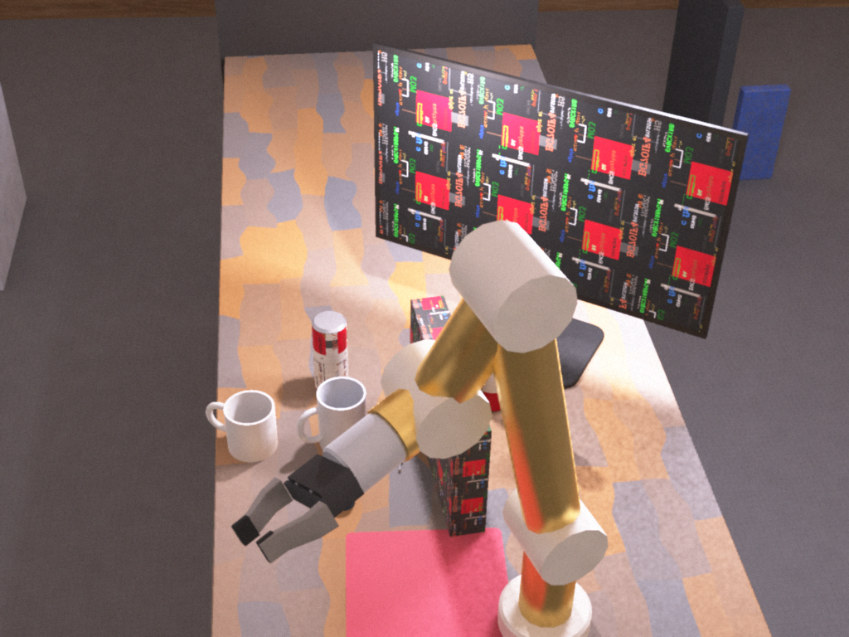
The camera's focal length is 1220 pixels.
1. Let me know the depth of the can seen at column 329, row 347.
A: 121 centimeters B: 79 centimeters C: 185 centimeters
C
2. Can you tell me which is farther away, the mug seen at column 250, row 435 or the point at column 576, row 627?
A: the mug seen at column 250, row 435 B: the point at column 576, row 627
A
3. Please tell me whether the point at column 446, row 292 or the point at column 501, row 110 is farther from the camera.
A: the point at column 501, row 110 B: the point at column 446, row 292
B
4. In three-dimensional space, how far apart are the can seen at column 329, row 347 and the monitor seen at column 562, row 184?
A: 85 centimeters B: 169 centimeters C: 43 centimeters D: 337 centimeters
C
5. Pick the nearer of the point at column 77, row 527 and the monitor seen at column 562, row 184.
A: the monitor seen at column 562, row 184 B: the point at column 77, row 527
A
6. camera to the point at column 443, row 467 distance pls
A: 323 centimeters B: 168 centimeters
B
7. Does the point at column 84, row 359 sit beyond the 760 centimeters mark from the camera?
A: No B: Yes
A
